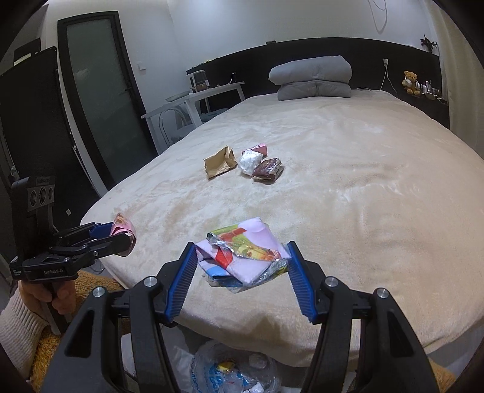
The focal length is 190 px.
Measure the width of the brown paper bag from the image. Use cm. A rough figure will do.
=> 5 cm
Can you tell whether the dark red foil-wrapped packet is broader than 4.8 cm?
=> Yes
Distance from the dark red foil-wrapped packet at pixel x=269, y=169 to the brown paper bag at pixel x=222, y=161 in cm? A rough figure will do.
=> 13 cm
